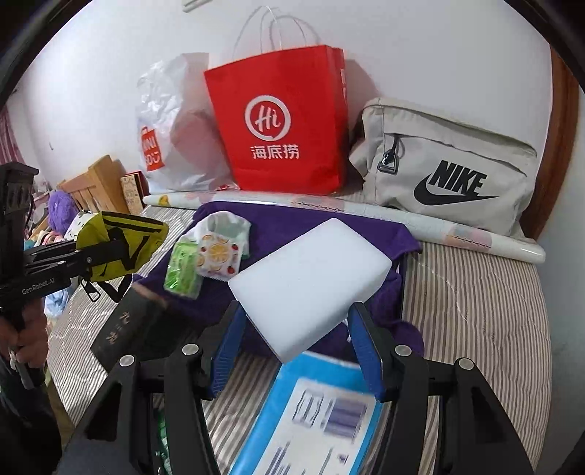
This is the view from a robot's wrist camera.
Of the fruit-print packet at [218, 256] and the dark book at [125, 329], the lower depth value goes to the dark book.
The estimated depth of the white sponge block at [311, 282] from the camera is 11 centimeters.
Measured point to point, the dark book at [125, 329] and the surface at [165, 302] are 6 centimeters apart.
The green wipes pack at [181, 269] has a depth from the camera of 27 centimeters.
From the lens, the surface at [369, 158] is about 34 centimeters away.
